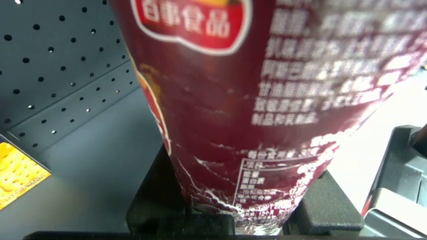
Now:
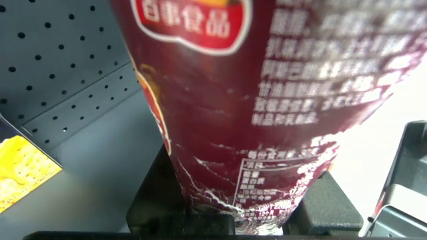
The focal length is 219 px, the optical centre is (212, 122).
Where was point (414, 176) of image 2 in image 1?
[399, 180]
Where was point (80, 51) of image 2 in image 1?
[71, 53]
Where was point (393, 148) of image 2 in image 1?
[380, 152]
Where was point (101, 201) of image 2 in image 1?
[92, 207]
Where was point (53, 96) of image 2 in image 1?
[42, 99]
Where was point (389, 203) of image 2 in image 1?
[375, 206]
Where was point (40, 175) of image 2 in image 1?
[28, 181]
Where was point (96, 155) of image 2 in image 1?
[87, 159]
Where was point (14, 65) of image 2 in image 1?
[1, 69]
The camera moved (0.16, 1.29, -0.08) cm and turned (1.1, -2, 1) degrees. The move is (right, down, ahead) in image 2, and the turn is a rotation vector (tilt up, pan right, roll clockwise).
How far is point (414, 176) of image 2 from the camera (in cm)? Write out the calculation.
Match in image 1: (399, 180)
Lens distortion: small
With the camera's turn undone = (399, 180) rotated by (-1.1, 2, -1) degrees = (415, 183)
Parallax in y = 183 - 176 = 7 px, too small to triangulate
Depth by eye ~ 40.3 cm
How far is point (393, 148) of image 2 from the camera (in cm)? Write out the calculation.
Match in image 1: (380, 152)
Lens distortion: small
With the camera's turn undone = (380, 152) rotated by (-1.1, 2, -1) degrees = (394, 154)
Parallax in y = 154 - 148 = 6 px, too small to triangulate
Depth by eye ~ 45.8 cm
